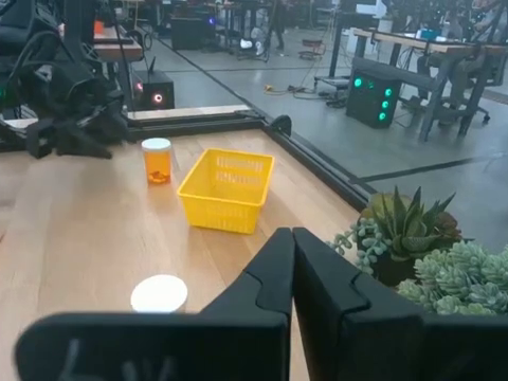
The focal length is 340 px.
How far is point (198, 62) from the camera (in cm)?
486.3
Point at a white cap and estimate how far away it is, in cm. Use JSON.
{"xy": [160, 292], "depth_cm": 27.8}
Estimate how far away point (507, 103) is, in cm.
458.4
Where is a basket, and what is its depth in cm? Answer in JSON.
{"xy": [223, 189], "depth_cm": 55.4}
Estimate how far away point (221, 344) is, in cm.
3.2
